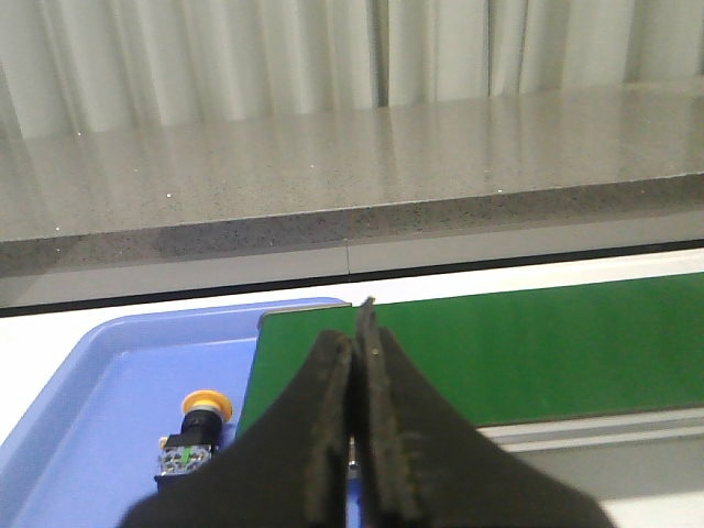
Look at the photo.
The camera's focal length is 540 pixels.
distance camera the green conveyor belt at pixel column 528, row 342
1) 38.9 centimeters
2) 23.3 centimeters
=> 1) 38.9 centimeters
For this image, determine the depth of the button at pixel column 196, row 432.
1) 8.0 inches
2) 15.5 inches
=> 2) 15.5 inches
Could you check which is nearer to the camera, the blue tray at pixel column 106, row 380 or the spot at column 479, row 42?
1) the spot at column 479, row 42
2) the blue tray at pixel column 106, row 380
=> 2) the blue tray at pixel column 106, row 380
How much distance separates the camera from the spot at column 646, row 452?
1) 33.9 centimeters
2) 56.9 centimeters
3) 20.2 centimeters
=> 1) 33.9 centimeters
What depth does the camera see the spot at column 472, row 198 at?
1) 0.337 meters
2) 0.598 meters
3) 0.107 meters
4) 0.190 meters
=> 2) 0.598 meters
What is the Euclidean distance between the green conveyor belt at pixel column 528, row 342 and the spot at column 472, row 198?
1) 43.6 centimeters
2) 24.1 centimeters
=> 2) 24.1 centimeters
